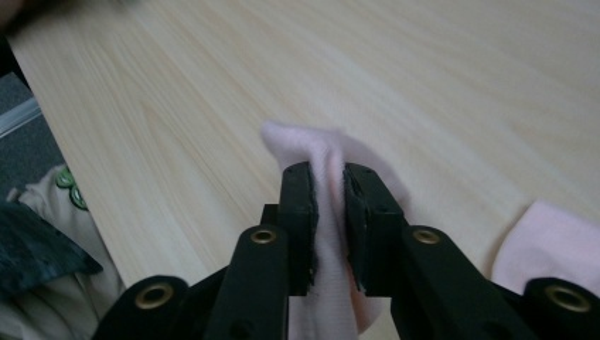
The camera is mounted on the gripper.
The spot at [248, 252] — depth in mm? No need to be exact. Number only. Answer: 63
Any pale pink cloth in view? Answer: Yep.
